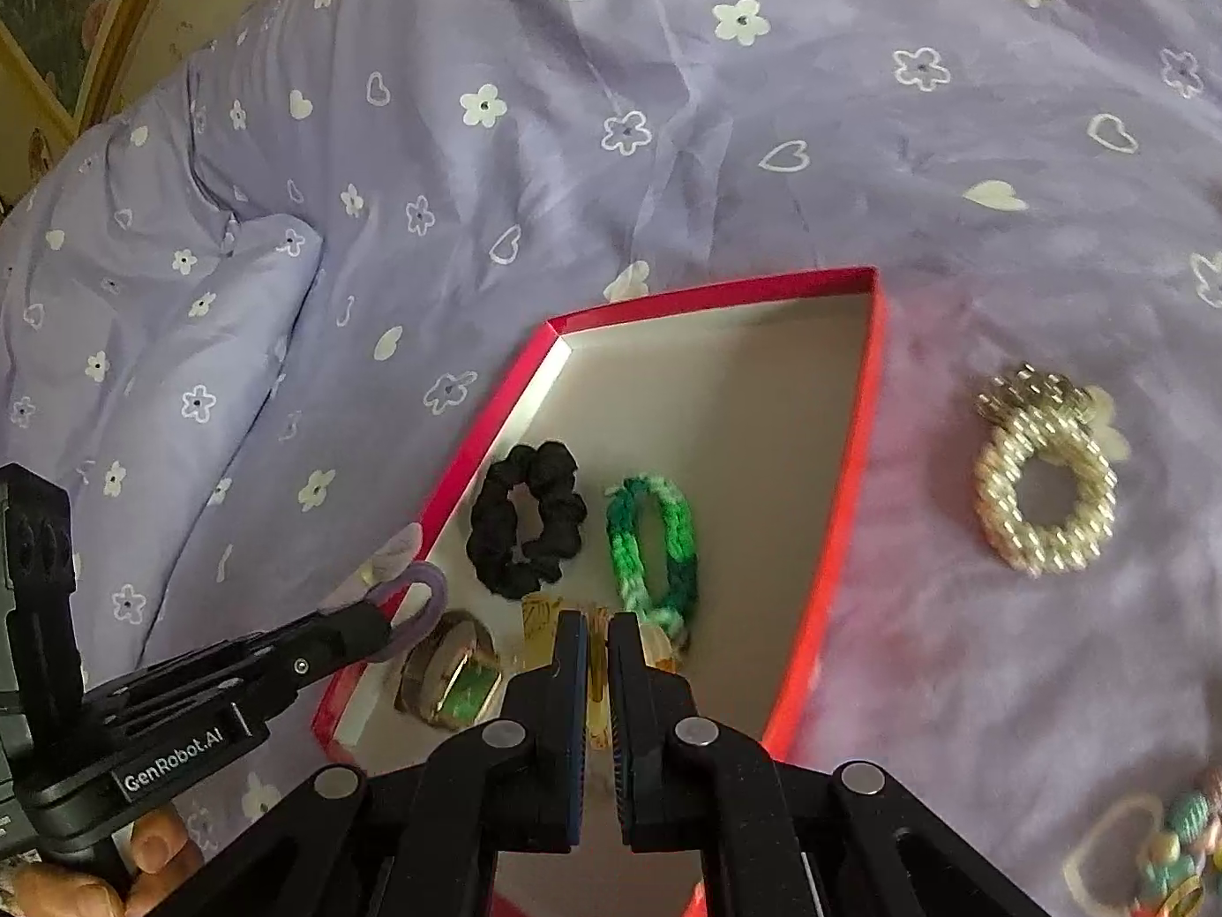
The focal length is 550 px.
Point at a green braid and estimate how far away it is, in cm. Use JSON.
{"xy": [678, 539], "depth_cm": 20.2}
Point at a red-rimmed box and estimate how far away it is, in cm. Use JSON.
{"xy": [743, 392], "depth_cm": 23.7}
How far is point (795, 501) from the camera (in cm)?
19.1
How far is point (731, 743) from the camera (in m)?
0.075
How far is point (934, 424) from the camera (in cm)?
17.7
